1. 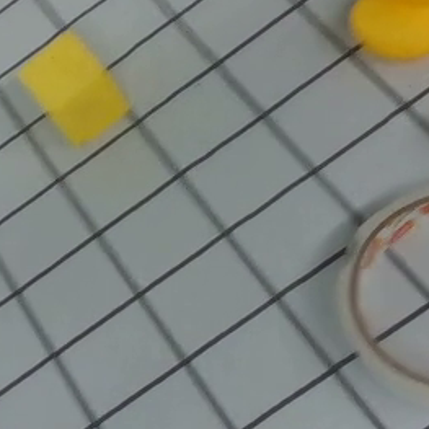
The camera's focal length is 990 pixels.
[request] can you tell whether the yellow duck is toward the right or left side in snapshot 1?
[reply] Right
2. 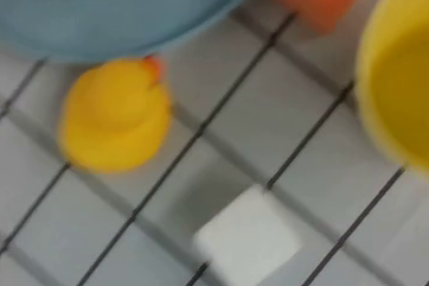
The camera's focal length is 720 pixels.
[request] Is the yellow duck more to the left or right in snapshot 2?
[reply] Left
